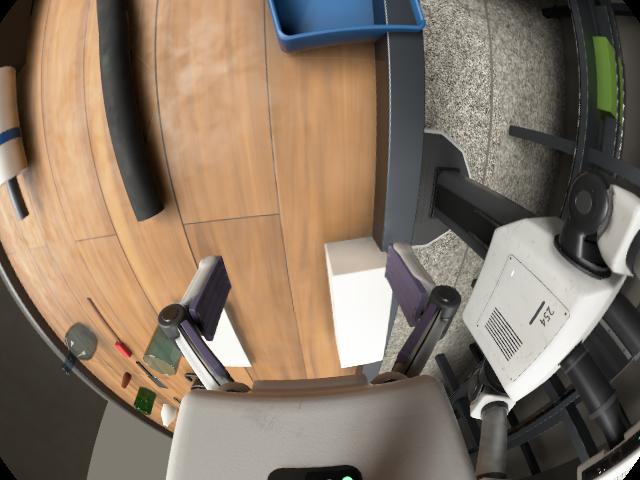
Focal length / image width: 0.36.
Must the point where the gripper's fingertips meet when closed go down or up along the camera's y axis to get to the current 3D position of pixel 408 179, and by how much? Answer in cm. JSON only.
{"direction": "up", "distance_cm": 7.8}

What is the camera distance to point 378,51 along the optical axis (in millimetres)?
178

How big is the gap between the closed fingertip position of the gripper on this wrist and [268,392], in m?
0.088

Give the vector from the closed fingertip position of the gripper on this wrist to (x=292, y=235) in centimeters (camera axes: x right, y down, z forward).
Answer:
(-2.6, -2.1, 15.5)

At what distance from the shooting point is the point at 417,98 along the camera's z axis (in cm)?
18.3

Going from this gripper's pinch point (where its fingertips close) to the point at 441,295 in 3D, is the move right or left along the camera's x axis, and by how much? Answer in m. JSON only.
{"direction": "right", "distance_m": 0.061}

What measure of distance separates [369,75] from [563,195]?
2.183 m

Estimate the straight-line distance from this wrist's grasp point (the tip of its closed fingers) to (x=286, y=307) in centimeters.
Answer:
23.8

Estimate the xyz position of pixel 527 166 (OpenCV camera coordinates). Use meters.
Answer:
(1.482, -0.525, 1.137)

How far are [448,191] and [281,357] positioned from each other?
0.813 metres

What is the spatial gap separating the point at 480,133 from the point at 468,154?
158mm

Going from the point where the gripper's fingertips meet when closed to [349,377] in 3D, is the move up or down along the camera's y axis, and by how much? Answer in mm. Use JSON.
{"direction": "down", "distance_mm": 22}

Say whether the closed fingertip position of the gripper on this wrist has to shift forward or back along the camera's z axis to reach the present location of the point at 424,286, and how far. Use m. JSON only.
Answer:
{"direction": "back", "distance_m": 0.035}

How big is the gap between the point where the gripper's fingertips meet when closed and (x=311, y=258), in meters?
0.175

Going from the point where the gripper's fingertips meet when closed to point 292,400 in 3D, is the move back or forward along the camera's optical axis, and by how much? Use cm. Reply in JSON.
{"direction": "back", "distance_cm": 8.9}

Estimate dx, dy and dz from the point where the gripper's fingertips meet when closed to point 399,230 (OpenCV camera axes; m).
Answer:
(0.099, -0.026, 0.120)

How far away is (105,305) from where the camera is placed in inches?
12.77

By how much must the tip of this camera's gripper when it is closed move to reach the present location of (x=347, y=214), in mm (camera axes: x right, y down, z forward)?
(42, -46, 148)

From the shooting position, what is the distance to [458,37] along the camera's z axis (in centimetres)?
74.0

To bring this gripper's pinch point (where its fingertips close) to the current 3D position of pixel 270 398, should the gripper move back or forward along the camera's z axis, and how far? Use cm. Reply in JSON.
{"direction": "back", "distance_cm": 8.9}
